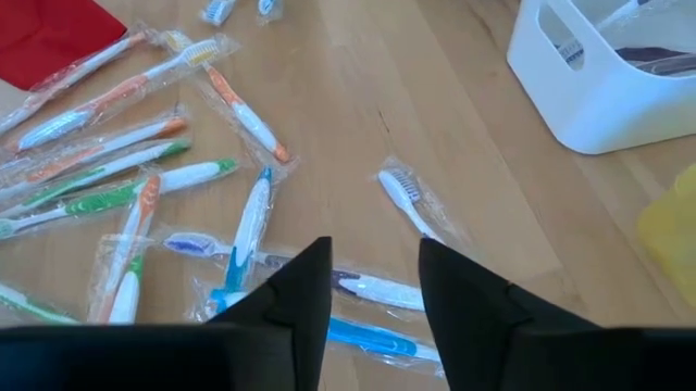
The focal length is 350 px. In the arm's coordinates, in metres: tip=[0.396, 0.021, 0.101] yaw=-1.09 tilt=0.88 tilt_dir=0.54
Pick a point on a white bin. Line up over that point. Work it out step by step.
White bin: at (612, 108)
Going straight down, the gripper lands at: (377, 320)
Offset right in the picture ≈ 0.145 m
Offset up in the picture ≈ 0.110 m
Picture right, in the arm's axes = (cos(yaw), sin(yaw)) = (cos(-1.09), sin(-1.09)) = (0.462, -0.887)
Picture up, in the arm's axes = (-sin(yaw), cos(yaw)) = (0.887, 0.462)
Move = offset right × picture right + offset up × picture up = 0.145 × (0.462, -0.887) + 0.110 × (0.887, 0.462) = (0.165, -0.078) m
New position = tip + move = (0.396, 0.021) + (0.165, -0.078) = (0.561, -0.057) m
Distance to move = √(0.165² + (-0.078)²) = 0.183 m
Lined up to begin with (within 0.02 m)? 0.183 ≥ 0.02, so no
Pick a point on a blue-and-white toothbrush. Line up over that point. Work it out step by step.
Blue-and-white toothbrush: at (255, 215)
Going straight down, the gripper lands at: (377, 320)
Offset right in the picture ≈ -0.076 m
Offset up in the picture ≈ 0.063 m
Picture right, in the arm's axes = (cos(yaw), sin(yaw)) = (cos(-1.09), sin(-1.09)) = (0.462, -0.887)
Picture up, in the arm's axes = (-sin(yaw), cos(yaw)) = (0.887, 0.462)
Move = offset right × picture right + offset up × picture up = -0.076 × (0.462, -0.887) + 0.063 × (0.887, 0.462) = (0.021, 0.097) m
New position = tip + move = (0.396, 0.021) + (0.021, 0.097) = (0.417, 0.118) m
Distance to move = √(0.021² + 0.097²) = 0.099 m
Lined up to begin with (within 0.02 m)? 0.099 ≥ 0.02, so no
